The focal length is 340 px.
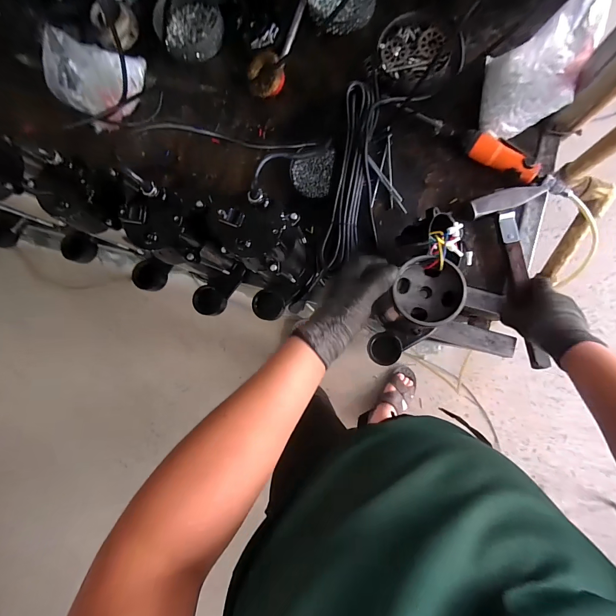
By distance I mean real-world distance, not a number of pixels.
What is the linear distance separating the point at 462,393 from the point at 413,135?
41.45 inches

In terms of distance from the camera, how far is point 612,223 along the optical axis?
1.342m

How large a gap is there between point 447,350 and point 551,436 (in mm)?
497

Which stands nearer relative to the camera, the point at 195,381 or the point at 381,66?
the point at 381,66

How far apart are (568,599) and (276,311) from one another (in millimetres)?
482

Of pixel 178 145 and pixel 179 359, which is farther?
pixel 179 359

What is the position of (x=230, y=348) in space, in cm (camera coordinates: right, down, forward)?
(-33.4, 17.7, 145.8)

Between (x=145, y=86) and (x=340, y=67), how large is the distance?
40.6 centimetres

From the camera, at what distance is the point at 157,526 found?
0.858 feet

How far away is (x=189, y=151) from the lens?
0.669 metres

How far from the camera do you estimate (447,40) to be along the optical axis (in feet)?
2.071

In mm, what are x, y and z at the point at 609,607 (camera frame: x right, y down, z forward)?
(183, 182, 204)

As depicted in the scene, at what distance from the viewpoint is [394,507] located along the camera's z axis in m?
0.262

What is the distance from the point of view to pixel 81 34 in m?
0.676

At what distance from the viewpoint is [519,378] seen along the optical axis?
1.325 m

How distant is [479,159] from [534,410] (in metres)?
1.135

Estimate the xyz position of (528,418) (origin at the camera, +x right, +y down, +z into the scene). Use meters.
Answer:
(0.861, 0.433, 1.317)

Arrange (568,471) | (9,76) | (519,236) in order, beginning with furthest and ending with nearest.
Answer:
(568,471)
(9,76)
(519,236)

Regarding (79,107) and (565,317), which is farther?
(79,107)

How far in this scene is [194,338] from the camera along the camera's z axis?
145.0 centimetres

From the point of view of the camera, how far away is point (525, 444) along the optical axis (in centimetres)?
130.8

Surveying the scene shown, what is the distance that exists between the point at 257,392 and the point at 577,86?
2.194ft

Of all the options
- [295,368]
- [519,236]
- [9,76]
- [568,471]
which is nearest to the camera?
[295,368]
